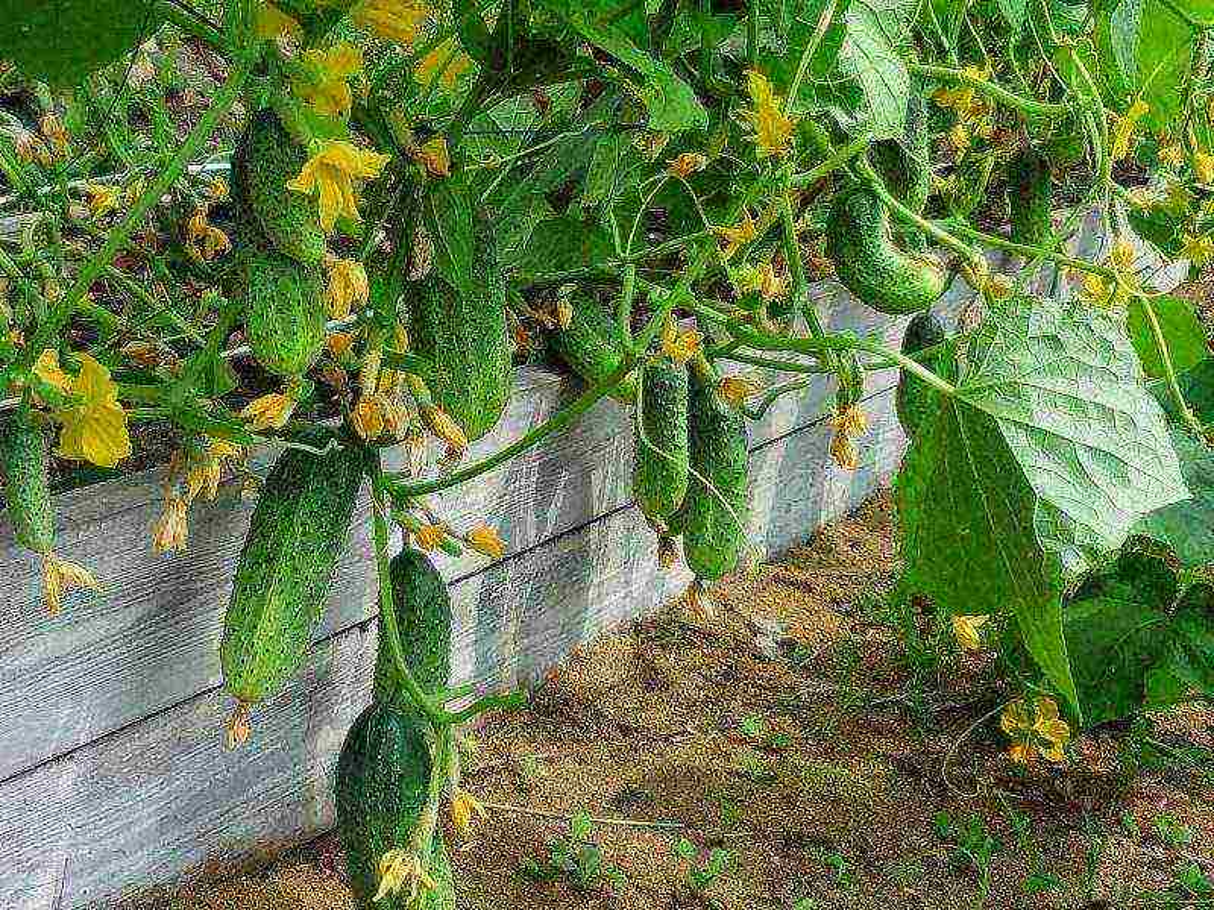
[request] What's the depth to the cucumber leaf located at <1034, 470>? No need to be exact.
[reply] approximately 0.93 m
[request] Compare the depth of the bumpy cucumber located at <287, 567> and the small weed located at <575, 860>. Which is farther?
[reply] the small weed
[request] I want to know how far the yellow flower located at <93, 419> is from the camera. No need to be exact.
[reply] approximately 0.85 m
[request] Could you estimate how far the hanging cucumber located at <877, 257> is from the camera? No need to be exact.
[reply] approximately 1.19 m
[request] Quick one: point <1073, 436> or the green stem located at <140, 211>, which is farther out from the camera?
[reply] point <1073, 436>
[request] Tell me the distance between the camera and point <571, 153>. No need to be exact.
[reply] approximately 1.08 m
[request] Can you tell me which is farther away, point <797, 546> or point <355, 768>?
[reply] point <797, 546>
[request] I'm wondering how far the bumpy cucumber located at <287, 567> is from the small weed located at <575, 860>. No need to be exact.
[reply] approximately 0.31 m
